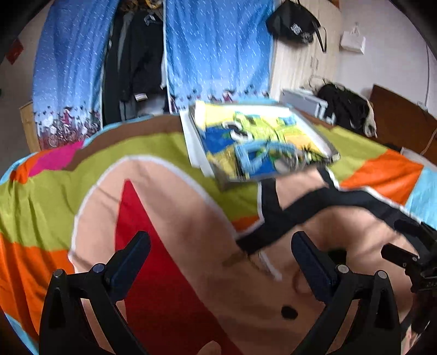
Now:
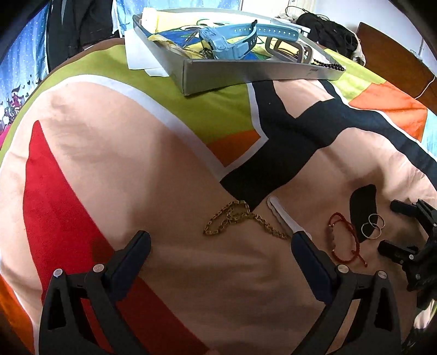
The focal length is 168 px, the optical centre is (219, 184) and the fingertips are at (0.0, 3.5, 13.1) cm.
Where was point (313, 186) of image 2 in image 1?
[290, 246]
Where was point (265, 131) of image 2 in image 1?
[264, 216]
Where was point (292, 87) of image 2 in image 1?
[290, 183]
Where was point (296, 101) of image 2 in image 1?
[289, 196]
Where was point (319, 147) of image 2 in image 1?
[298, 223]
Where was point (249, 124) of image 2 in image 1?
[255, 212]
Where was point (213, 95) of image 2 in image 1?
[237, 192]
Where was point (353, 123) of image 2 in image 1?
[336, 203]
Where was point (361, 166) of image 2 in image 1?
[334, 234]
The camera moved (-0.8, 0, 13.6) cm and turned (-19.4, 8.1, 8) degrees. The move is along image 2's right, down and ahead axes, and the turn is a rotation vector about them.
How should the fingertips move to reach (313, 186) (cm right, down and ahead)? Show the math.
In image 1: (290, 246)
Lens distortion: significant, but it mostly cancels in the depth
With the camera's turn undone = (290, 246) rotated by (19.4, -8.1, -8) degrees = (264, 177)
Shift in x = 264 - 313 = -49 px
Pixels from centre = 264 - 219 = 45 px
Depth = (focal length × move right - pixels from centre × move ahead) / shift = (168 × (-0.8) - 45 × 13.6) / (-49) = (-134.4 - 612) / (-49) = -746.4 / (-49) = 15.2 cm
Right of the camera ≈ 9.6 cm
Down from the camera ≈ 0.2 cm
Offset = (right, down, depth) - fingertips = (9.6, 0.2, 15.2) - (0.0, 3.5, 13.1) = (9.6, -3.3, 2.1) cm
Between the fingers? no
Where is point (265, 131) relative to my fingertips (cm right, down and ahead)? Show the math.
In image 1: (264, 216)
Lens distortion: small
With the camera's turn undone = (264, 216) rotated by (19.4, -8.1, -8) degrees = (239, 154)
Shift in x = 239 - 265 = -26 px
Pixels from centre = 239 - 219 = 20 px
Depth = (focal length × move right - pixels from centre × move ahead) / shift = (168 × (-0.8) - 20 × 13.6) / (-26) = (-134.4 - 272) / (-26) = -406.4 / (-26) = 15.6 cm
Right of the camera ≈ 4.5 cm
Down from the camera ≈ -5.2 cm
Offset = (right, down, depth) - fingertips = (4.5, -5.2, 15.6) - (0.0, 3.5, 13.1) = (4.5, -8.7, 2.5) cm
Between the fingers? no
